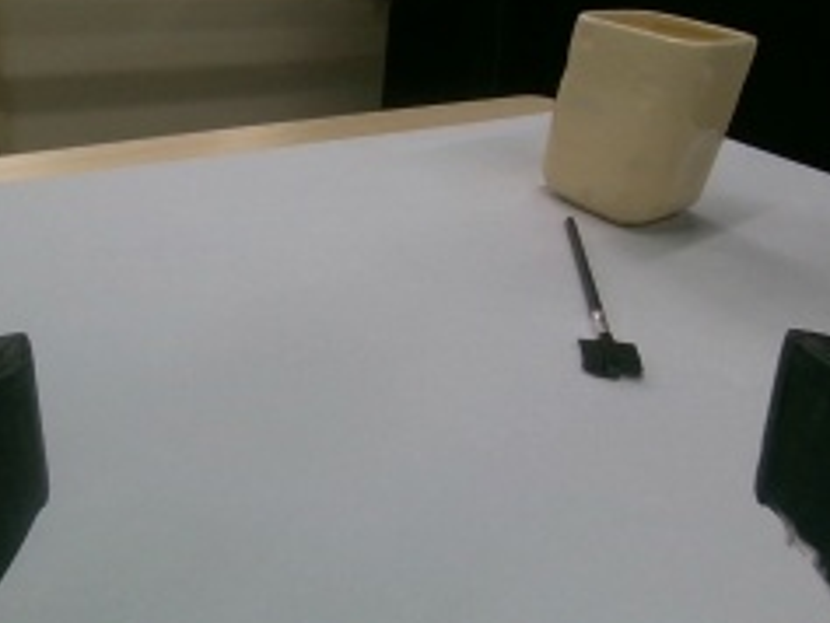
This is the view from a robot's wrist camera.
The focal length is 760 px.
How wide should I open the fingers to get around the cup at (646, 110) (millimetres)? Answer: 98
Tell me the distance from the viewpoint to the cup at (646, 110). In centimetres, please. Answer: 42.0
